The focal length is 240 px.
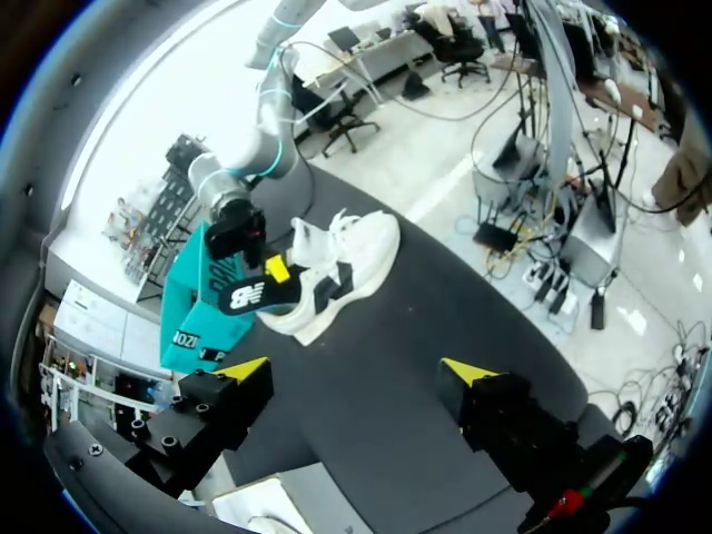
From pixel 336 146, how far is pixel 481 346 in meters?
2.578

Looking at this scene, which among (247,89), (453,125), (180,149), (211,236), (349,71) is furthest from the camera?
(349,71)

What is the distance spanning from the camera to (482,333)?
28.6cm

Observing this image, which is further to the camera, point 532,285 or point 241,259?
point 532,285

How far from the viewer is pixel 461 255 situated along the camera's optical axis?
3.407 feet

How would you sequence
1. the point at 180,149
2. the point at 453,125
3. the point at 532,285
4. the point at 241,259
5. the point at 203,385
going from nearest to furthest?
the point at 203,385 → the point at 241,259 → the point at 532,285 → the point at 453,125 → the point at 180,149

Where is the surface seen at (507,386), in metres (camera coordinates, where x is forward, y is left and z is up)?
(0.068, -0.057, -0.043)

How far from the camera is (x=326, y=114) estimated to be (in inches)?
70.61

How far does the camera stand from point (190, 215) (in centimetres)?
264.4

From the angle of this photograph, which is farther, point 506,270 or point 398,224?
point 506,270

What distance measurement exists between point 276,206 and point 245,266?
22.6 centimetres

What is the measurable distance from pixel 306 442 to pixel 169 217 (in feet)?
9.850

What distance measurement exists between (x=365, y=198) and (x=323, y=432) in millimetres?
487

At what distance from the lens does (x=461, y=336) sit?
30.0 centimetres

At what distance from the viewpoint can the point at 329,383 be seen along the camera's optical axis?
364mm

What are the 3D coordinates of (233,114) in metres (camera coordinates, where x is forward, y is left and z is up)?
(2.157, 1.562, 2.009)

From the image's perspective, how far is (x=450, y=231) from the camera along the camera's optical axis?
112.1 cm

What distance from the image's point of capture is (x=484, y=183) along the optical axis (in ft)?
2.919

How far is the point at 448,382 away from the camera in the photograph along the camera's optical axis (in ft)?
0.307

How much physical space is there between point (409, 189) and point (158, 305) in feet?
12.309

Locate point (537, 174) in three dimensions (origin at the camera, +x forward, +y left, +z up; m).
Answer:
(0.711, -0.768, 0.420)

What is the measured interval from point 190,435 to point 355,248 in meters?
0.349

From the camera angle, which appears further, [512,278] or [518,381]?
[512,278]
